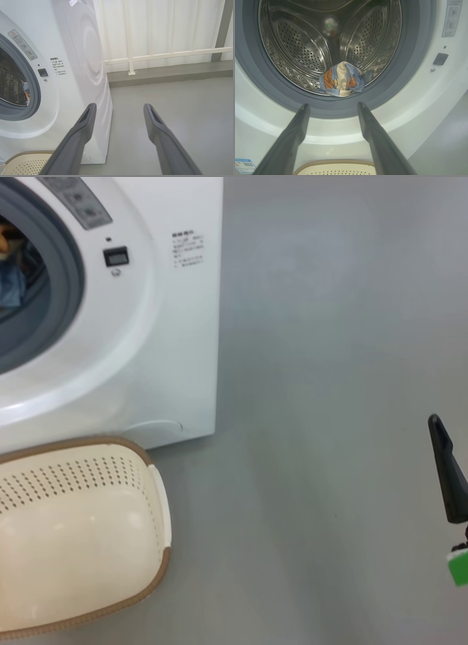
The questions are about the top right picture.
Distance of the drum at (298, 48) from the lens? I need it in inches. 20.6
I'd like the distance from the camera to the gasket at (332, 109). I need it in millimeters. 279
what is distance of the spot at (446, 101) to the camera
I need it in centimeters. 28.4
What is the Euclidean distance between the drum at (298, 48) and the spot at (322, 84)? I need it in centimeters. 27.5
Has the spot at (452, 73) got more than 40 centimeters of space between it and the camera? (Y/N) N
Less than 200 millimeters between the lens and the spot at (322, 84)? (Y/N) N
